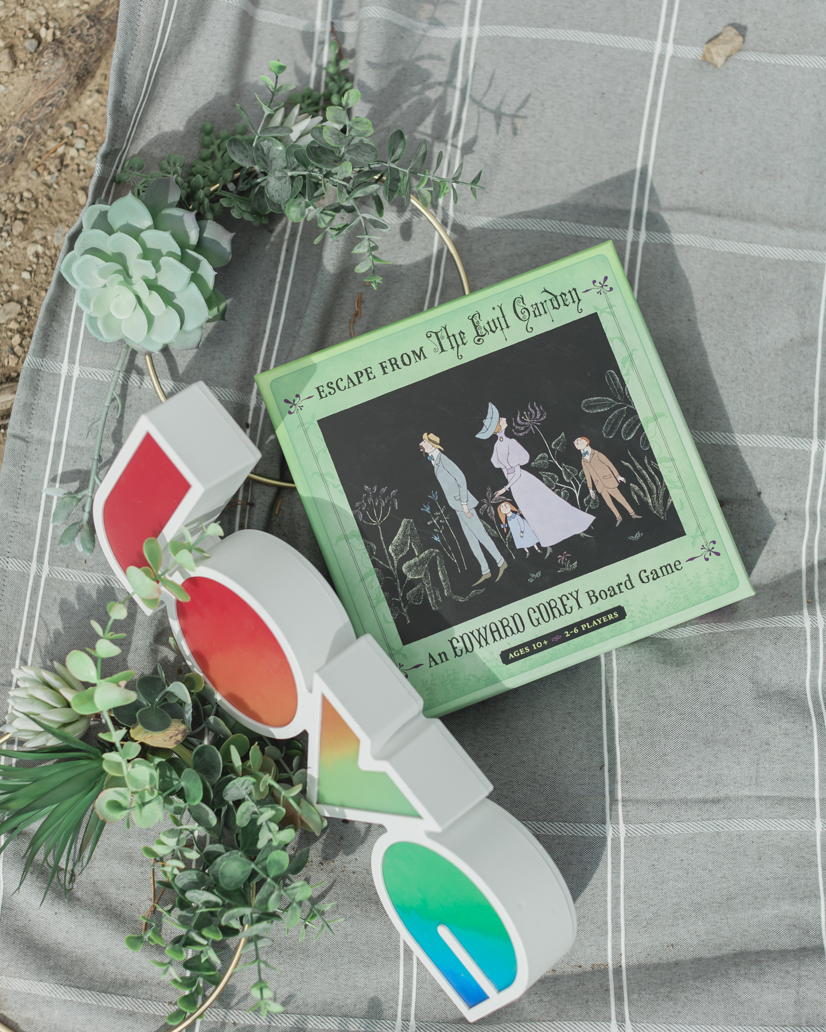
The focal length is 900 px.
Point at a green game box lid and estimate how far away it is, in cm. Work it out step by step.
Pixel: (504, 482)
Endpoints: (260, 375), (752, 593)
Span in pixels = √((752 − 260)² + (593 − 375)²) = 538 px
Actual span ≈ 31.0 cm
Distance from the camera = focal length × actual span ÷ span in pixels = 900 × 31.0 ÷ 538 = 51.9 cm
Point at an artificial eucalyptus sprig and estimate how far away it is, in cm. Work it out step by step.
Pixel: (307, 169)
Endpoints: (130, 160), (477, 185)
Span in pixels = √((477 − 130)² + (185 − 160)²) = 348 px
Actual span ≈ 19.5 cm
Distance from the camera = focal length × actual span ÷ span in pixels = 900 × 19.5 ÷ 348 = 50.4 cm
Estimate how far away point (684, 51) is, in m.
0.56
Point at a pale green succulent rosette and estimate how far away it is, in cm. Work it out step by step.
Pixel: (149, 269)
Endpoints: (126, 195), (171, 346)
Span in pixels = √((171 − 126)² + (346 − 195)²) = 158 px
Actual span ≈ 8.4 cm
Distance from the camera = focal length × actual span ÷ span in pixels = 900 × 8.4 ÷ 158 = 47.8 cm
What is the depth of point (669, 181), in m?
0.56
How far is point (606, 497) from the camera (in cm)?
52.2
